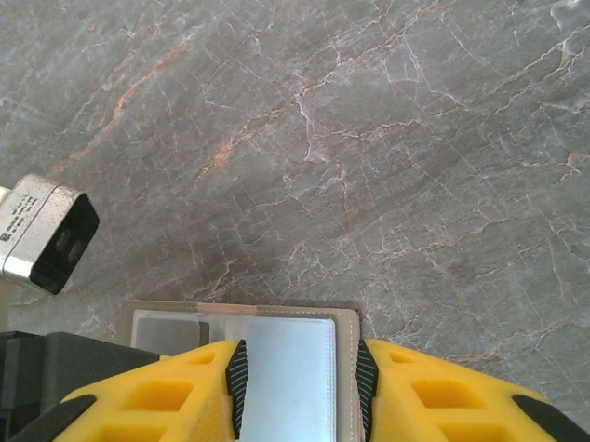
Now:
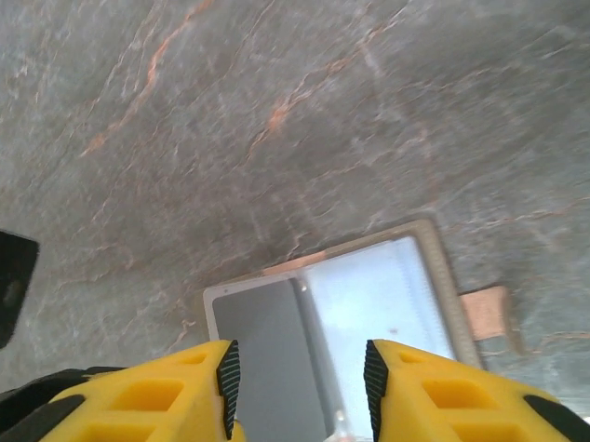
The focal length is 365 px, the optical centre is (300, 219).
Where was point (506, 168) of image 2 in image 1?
[409, 205]
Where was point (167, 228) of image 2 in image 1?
[110, 252]
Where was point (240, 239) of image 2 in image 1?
[176, 264]
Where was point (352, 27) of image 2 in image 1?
[290, 83]
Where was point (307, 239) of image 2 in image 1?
[237, 265]
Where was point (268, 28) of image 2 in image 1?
[222, 80]
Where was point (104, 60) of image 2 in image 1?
[76, 98]
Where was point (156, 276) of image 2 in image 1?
[92, 300]
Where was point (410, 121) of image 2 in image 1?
[333, 162]
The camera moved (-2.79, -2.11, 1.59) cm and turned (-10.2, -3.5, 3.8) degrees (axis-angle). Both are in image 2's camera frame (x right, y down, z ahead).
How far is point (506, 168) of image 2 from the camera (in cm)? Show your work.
Same point in image 1: (409, 205)
Lens distortion: small
Without the rotation = (409, 205) rotated by (10.2, 3.5, -3.8) degrees = (433, 129)
Disparity in x = 433 - 506 = -73 px
Pixels from centre = 433 - 300 = 133 px
Depth = (focal length * move right - pixels from centre * move ahead) / disparity = (365 * (-2.79) - 133 * 1.59) / (-73) = (-1018.35 - 211.47) / (-73) = -1229.82 / (-73) = 16.8 cm
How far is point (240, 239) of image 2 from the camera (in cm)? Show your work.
Same point in image 1: (176, 264)
Lens distortion: small
Without the rotation = (176, 264) rotated by (10.2, 3.5, -3.8) degrees = (202, 206)
Disparity in x = 202 - 240 = -38 px
Pixels from centre = 202 - 300 = -98 px
Depth = (focal length * move right - pixels from centre * move ahead) / disparity = (365 * (-2.79) - (-98) * 1.59) / (-38) = (-1018.35 - (-155.82)) / (-38) = -862.53 / (-38) = 22.7 cm
